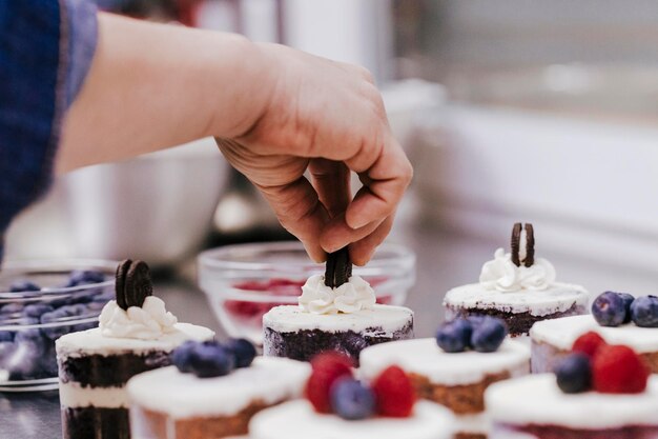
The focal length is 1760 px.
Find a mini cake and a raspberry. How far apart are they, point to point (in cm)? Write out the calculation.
Mini cake: at (333, 317), depth ≈ 82.1 cm
Raspberry: at (326, 378), depth ≈ 66.2 cm
Difference across the image ≈ 1.4 cm
Depth difference = 82.1 - 66.2 = 15.9 cm
Distance = √(difference across the image² + depth difference²) = √(1.4² + 15.9²) = 16.0 cm
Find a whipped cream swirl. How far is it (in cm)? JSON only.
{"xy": [137, 320], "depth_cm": 76.5}
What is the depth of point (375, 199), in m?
0.81
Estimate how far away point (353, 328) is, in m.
0.81
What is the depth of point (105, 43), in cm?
68.9
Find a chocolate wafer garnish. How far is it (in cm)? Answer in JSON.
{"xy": [132, 283], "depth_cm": 78.0}
